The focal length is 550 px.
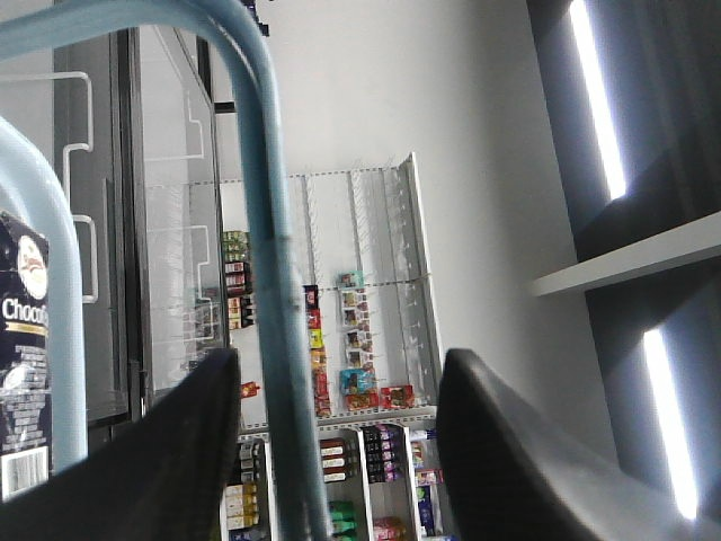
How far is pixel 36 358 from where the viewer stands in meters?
0.195

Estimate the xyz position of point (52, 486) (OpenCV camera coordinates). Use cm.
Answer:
(-3.6, 2.9, 6.8)

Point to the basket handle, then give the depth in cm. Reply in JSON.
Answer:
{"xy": [266, 224], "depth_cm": 10.8}

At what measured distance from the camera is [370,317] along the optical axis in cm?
414.1

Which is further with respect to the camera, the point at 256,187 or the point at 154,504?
the point at 256,187

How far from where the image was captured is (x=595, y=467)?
0.078m

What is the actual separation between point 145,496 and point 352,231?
4.216 m

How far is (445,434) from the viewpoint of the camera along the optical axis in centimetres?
11.8

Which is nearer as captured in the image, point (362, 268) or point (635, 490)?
point (635, 490)

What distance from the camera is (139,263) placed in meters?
0.887

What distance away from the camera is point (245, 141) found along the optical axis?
0.374ft

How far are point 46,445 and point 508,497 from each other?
0.583 ft

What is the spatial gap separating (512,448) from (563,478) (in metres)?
0.010

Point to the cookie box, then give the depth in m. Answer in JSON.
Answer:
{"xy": [21, 338], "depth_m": 0.186}

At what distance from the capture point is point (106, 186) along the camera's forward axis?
0.821 metres

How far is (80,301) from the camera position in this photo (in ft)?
0.837

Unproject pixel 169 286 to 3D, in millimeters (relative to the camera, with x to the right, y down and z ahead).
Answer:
(-348, 80, 1093)

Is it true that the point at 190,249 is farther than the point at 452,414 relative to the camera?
Yes

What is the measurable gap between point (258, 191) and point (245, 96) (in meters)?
0.021
